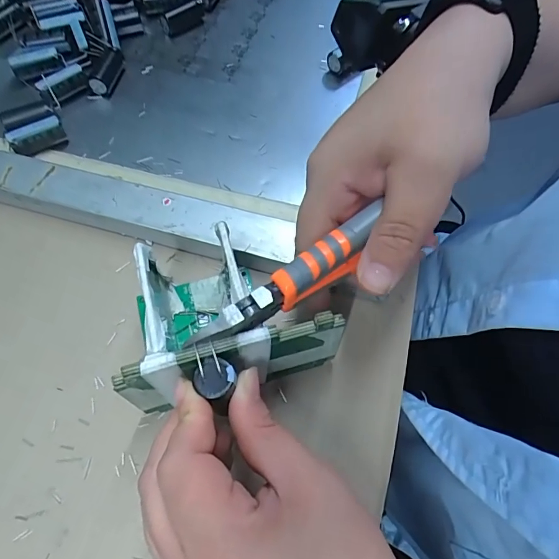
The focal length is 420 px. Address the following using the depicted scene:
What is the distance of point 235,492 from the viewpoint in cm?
14.5

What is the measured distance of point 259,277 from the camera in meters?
0.271

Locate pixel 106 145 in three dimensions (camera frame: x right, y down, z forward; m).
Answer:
(-0.129, -0.100, 0.316)

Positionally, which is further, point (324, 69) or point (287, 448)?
point (324, 69)

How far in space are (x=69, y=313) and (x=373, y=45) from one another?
0.768 ft

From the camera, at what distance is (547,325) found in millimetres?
174

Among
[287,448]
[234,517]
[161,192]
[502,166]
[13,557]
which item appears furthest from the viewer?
[161,192]

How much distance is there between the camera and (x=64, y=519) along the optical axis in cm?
20.8

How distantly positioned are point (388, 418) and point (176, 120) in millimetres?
263

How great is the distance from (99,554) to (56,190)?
0.690 ft

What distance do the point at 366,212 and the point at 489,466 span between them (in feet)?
0.375

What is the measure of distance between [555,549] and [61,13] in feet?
1.582

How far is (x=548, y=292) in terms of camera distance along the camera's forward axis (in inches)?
6.96

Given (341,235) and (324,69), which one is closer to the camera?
(341,235)

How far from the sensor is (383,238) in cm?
17.3

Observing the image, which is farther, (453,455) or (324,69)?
(324,69)

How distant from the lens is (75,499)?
212mm

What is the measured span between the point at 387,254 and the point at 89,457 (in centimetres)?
18.4

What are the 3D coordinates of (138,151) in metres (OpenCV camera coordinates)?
(-0.105, -0.095, 0.314)

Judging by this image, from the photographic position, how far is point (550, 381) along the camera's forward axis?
0.166 metres

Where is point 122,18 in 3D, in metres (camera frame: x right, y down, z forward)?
(-0.134, -0.222, 0.359)

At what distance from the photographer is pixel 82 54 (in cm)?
34.6

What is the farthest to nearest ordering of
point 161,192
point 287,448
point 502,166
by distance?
point 161,192 → point 502,166 → point 287,448
